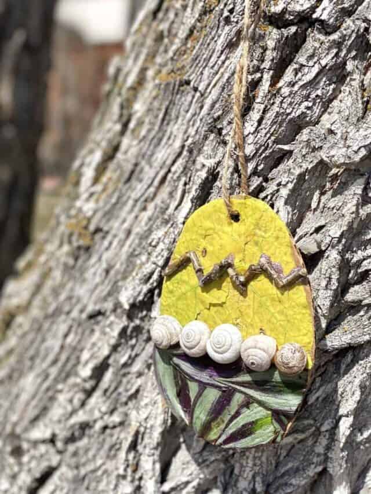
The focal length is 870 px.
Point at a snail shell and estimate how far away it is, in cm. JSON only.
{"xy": [258, 352], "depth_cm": 36.1}
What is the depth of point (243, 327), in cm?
37.6
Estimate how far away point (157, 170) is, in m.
0.44
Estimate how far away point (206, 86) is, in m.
0.41
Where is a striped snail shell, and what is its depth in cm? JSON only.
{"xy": [224, 344], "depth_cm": 36.9}
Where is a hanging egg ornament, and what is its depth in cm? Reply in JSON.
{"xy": [231, 324], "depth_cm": 37.7}
